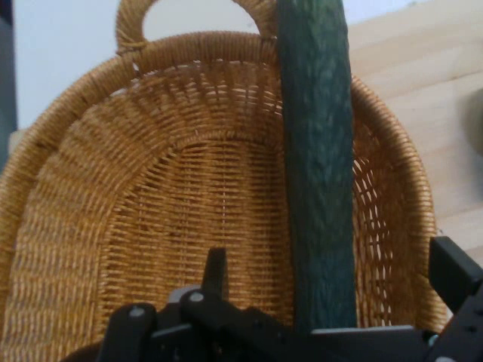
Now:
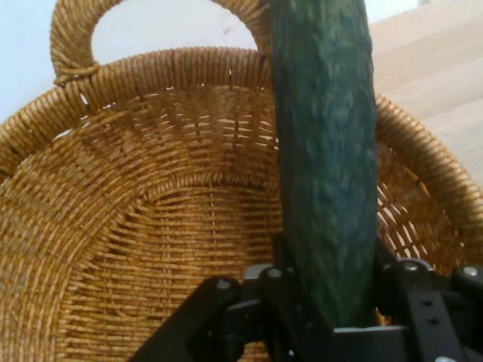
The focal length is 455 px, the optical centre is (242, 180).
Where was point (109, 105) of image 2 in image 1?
[152, 72]
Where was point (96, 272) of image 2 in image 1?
[134, 199]
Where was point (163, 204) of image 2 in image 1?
[187, 152]
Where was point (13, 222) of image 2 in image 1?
[78, 154]
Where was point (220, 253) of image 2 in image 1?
[227, 190]
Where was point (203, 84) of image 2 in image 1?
[221, 59]
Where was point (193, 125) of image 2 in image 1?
[214, 92]
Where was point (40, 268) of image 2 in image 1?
[94, 193]
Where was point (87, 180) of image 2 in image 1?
[133, 130]
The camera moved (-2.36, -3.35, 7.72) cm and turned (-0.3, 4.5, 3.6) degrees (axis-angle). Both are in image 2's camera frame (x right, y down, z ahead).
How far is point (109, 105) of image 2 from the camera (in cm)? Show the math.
Match in image 1: (152, 72)
Lens distortion: small
Corrected for the turn = (152, 72) rotated by (0.3, -4.5, -3.6) degrees = (107, 74)
Disparity in y = 74 - 105 = -31 px
Pixels from centre = 74 - 180 = -106 px
Depth = (focal length * move down - pixels from centre * move ahead) / disparity = (455 * (-3.35) - (-106) * 7.72) / (-31) = (-1524.25 - (-818.32)) / (-31) = -705.93 / (-31) = 22.8 cm
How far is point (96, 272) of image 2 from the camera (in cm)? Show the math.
Match in image 1: (134, 199)
Lens distortion: small
Corrected for the turn = (134, 199) rotated by (0.3, -4.5, -3.6) degrees = (97, 205)
Disparity in y = 205 - 272 = -67 px
Pixels from centre = 205 - 180 = 25 px
Depth = (focal length * move down - pixels from centre * move ahead) / disparity = (455 * (-3.35) - 25 * 7.72) / (-67) = (-1524.25 - 193) / (-67) = -1717.25 / (-67) = 25.6 cm
